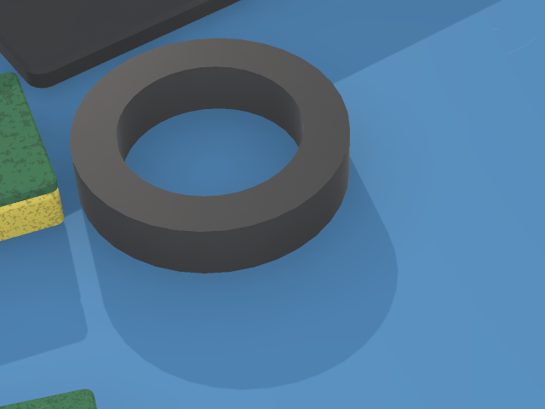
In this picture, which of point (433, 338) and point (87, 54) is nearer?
point (433, 338)

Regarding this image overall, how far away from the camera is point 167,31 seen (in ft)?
2.184

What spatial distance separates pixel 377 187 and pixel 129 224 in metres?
0.106

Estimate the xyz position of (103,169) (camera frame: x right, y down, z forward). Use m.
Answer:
(-0.067, -0.014, 0.576)

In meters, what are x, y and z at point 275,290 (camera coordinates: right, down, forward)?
(0.001, 0.033, 0.561)

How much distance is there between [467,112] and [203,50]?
11.6 centimetres

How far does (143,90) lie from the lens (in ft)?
1.997

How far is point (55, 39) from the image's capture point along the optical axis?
0.650m

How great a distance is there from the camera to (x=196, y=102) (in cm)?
63.0

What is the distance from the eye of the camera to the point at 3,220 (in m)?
0.573

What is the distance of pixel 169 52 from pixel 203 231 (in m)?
0.106

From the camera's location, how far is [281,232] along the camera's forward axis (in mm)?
563

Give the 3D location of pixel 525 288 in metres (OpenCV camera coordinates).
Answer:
(0.097, 0.032, 0.559)

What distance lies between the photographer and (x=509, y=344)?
1.772 feet

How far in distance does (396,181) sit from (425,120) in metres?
0.039

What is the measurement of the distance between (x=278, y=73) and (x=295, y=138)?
0.028 metres

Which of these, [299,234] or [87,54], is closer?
[299,234]

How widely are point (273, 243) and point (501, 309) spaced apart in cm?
9.0

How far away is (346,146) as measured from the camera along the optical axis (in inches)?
22.86

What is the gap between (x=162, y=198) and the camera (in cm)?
56.3

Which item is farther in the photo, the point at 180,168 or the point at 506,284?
the point at 180,168
